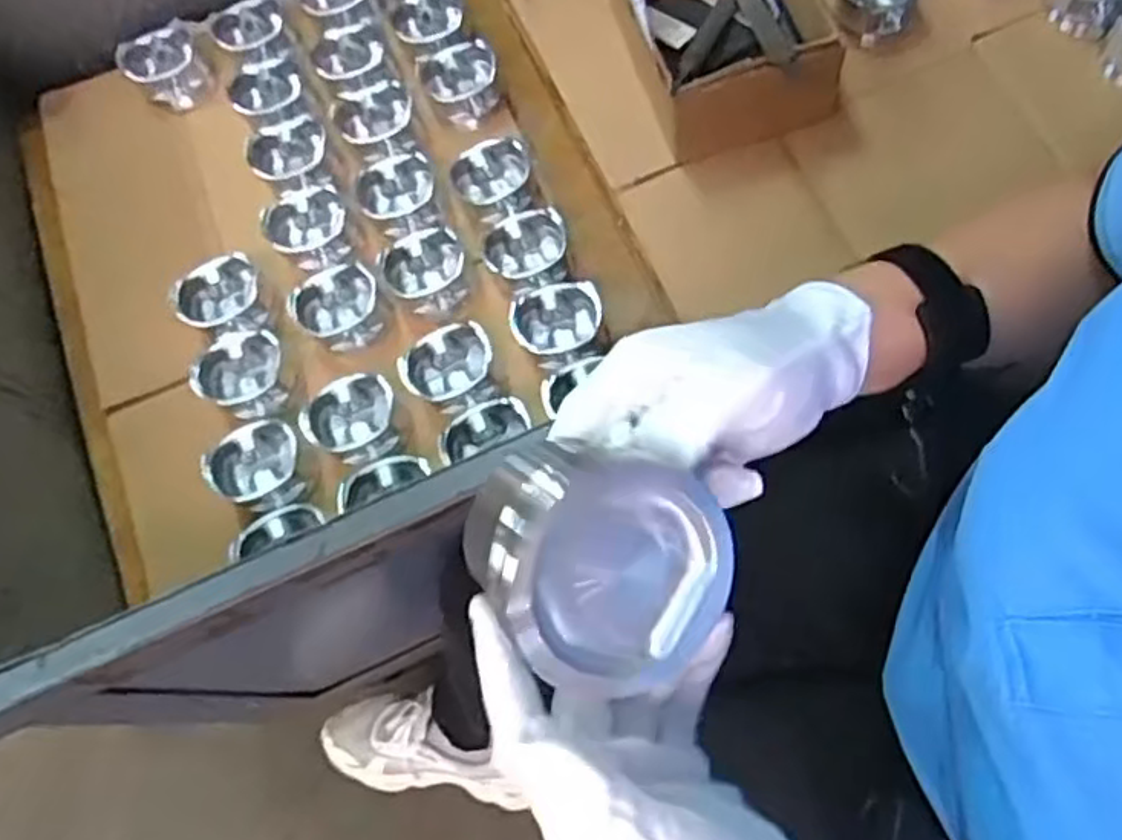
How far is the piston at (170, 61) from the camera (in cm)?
89.8
